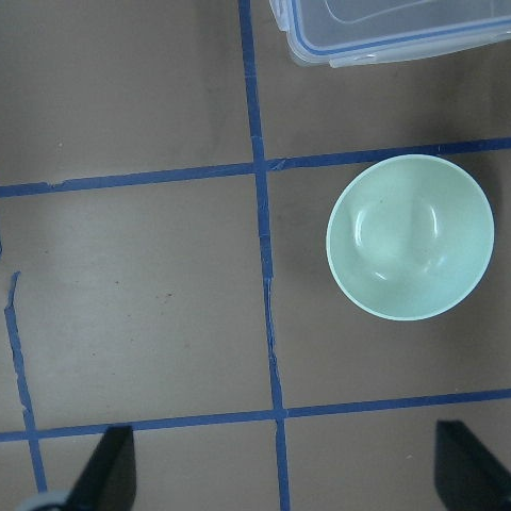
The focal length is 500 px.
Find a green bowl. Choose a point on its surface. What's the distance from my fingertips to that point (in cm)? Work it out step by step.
Where the fingertips would meet: pixel (281, 433), depth ≈ 16.0 cm
Green bowl: pixel (409, 238), depth ≈ 44.9 cm
Forward = object depth - fingertip depth = 44.9 - 16.0 = 28.9 cm
Right of the fingertips ≈ 13.7 cm
Down from the fingertips ≈ -7.3 cm
Distance = √(forward² + right² + down²) = √(28.9² + 13.7² + (-7.3)²) = 32.8 cm
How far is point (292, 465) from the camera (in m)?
0.498
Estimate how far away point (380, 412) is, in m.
0.487
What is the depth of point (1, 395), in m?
0.484
